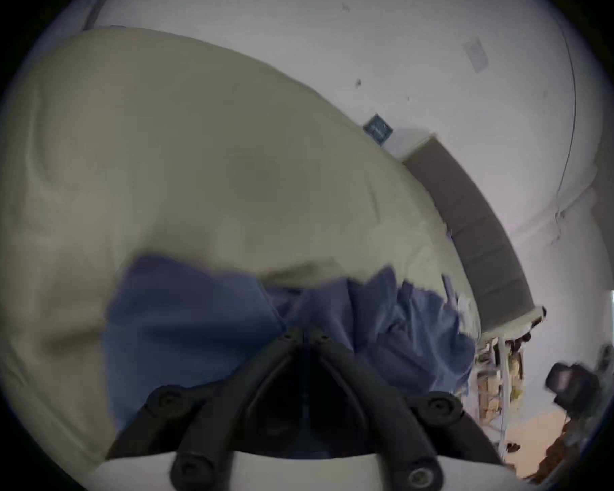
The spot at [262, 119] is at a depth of 24.9cm.
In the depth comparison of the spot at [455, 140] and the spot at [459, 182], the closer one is the spot at [459, 182].
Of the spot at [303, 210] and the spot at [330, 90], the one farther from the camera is the spot at [330, 90].
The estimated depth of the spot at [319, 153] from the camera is 30.4cm.
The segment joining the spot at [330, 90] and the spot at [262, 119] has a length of 80.2cm.
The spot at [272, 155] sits 21.9cm from the camera.
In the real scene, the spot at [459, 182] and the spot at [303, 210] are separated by 100.3cm, point to point.
